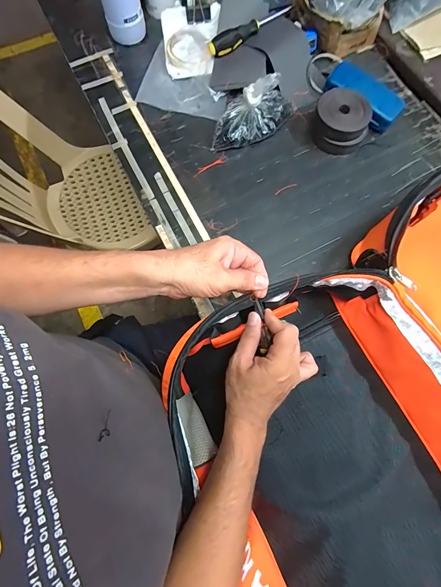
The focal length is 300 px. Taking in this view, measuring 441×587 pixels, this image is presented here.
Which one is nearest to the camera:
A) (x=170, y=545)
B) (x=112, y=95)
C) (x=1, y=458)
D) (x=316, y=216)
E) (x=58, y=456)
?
(x=1, y=458)

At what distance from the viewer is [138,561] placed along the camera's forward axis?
0.25 metres

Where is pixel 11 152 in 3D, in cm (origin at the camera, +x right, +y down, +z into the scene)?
(-107.9, -72.9, 156.9)

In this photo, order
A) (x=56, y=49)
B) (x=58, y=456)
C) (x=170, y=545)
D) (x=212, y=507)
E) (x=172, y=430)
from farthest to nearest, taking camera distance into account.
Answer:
(x=56, y=49) → (x=172, y=430) → (x=212, y=507) → (x=170, y=545) → (x=58, y=456)

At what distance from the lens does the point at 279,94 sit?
1.881ft

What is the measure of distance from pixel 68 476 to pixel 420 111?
0.83 meters

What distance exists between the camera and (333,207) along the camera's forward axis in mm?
550

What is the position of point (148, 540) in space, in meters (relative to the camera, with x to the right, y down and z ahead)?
(-0.062, 0.215, 0.265)

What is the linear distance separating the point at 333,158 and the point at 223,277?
408 mm

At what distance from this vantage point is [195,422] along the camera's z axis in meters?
0.42

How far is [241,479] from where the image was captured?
0.33 metres

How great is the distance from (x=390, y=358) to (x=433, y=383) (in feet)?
0.19

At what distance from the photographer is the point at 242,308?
1.294 ft

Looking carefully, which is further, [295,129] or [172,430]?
[295,129]

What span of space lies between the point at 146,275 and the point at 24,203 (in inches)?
26.94

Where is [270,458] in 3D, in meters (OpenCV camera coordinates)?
(0.067, 0.224, 0.412)

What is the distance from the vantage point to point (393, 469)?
402 mm

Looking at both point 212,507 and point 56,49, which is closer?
point 212,507

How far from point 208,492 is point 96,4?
988 millimetres

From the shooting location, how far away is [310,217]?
544 millimetres

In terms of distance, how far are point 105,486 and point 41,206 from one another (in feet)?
2.84

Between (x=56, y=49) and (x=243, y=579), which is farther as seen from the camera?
(x=56, y=49)

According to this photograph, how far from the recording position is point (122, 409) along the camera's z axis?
0.980 ft
